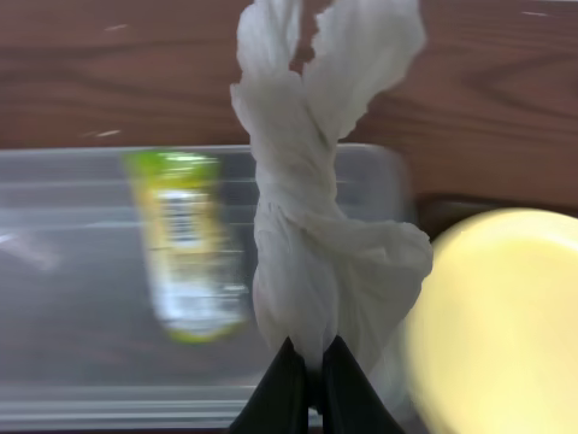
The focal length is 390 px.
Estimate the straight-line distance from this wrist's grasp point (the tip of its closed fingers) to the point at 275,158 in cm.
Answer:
5.0

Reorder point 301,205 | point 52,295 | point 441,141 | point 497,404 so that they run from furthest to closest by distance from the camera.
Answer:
1. point 441,141
2. point 52,295
3. point 497,404
4. point 301,205

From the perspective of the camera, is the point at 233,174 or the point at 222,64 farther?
the point at 222,64

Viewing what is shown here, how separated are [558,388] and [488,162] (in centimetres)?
17.2

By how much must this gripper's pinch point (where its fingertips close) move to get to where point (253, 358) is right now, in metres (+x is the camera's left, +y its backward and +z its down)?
(0.028, -0.172, 0.062)

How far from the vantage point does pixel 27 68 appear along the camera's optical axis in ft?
1.237

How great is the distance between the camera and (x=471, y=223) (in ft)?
0.887

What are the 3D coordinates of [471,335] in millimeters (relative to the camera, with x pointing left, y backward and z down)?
(-124, -258, 81)

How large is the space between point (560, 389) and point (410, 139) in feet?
0.688

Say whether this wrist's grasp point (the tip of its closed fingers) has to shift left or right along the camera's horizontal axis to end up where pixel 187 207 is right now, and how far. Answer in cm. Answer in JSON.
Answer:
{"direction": "left", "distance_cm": 7.0}

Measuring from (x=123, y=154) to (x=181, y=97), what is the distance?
7.2cm

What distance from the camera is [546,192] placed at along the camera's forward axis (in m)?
0.299

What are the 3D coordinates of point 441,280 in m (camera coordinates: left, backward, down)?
(-0.106, -0.267, 0.044)

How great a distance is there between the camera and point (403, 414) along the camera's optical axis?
0.249m

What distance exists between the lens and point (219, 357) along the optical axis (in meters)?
0.269

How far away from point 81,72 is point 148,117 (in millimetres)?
87

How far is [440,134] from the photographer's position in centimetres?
32.3

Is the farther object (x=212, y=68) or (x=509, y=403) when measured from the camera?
(x=212, y=68)

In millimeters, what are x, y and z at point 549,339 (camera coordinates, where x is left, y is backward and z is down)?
(-178, -255, 83)

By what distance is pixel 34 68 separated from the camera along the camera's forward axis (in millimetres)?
376

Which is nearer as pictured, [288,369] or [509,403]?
[288,369]

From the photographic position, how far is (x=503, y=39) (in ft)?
1.164

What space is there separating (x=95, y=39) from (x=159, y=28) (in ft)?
0.203

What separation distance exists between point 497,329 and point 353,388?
0.783 feet

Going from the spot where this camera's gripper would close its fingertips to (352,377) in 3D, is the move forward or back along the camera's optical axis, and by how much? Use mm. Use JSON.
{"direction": "back", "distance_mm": 26}

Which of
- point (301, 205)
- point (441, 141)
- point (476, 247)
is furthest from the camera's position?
point (441, 141)

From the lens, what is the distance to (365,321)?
108 mm
